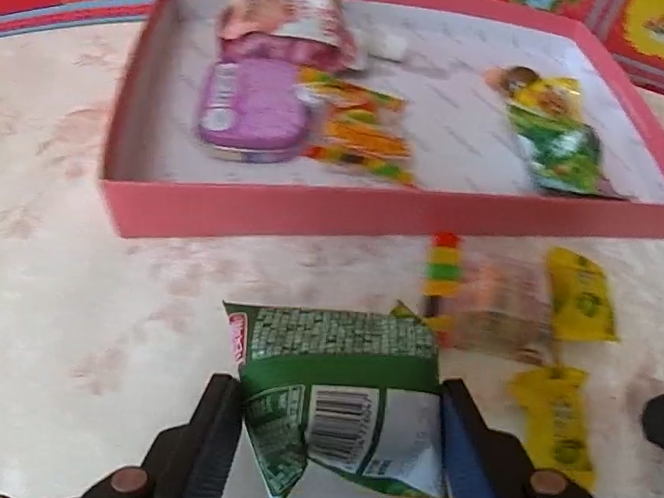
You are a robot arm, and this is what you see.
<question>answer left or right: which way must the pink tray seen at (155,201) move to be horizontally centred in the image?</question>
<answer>right</answer>
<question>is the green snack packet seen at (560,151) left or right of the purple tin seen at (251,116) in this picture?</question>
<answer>right</answer>
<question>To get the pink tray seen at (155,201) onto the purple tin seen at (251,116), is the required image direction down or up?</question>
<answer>up</answer>
